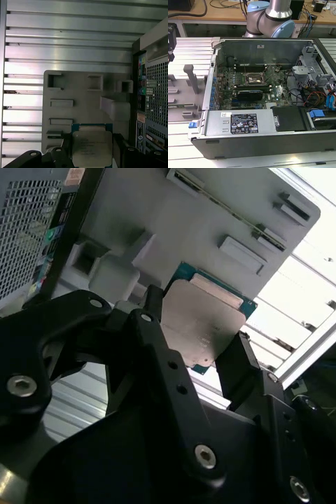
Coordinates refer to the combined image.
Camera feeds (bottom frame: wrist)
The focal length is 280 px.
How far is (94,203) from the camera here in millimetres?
301

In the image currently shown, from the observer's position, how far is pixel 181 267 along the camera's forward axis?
0.433 feet

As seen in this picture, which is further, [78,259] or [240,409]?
[78,259]

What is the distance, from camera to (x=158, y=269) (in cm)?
33.2

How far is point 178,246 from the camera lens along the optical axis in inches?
12.48

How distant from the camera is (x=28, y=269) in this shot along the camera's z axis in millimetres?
279

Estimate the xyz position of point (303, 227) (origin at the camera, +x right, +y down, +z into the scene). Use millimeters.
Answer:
(148, -118, 295)

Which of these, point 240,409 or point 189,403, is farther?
point 240,409

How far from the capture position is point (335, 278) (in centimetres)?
32.8

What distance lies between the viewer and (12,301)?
0.924 ft

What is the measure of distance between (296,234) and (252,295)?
82 mm

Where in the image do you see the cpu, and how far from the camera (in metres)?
[206,319], 0.139 metres

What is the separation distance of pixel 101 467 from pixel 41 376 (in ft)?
0.08

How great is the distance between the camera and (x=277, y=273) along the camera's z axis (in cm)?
32.9

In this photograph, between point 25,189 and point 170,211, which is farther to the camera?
point 170,211

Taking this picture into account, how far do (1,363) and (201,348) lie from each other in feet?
0.33

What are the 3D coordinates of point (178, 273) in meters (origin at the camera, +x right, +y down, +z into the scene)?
(0.005, -0.030, 0.132)

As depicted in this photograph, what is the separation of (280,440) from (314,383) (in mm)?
1478
